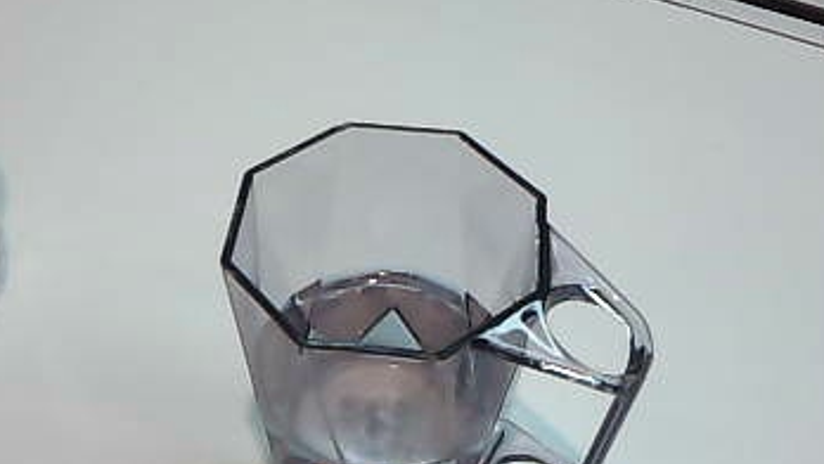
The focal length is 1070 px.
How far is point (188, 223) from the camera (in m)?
0.401
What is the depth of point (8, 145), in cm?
43.0
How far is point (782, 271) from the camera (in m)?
0.386
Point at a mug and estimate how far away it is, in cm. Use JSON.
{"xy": [398, 268], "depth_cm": 31.1}
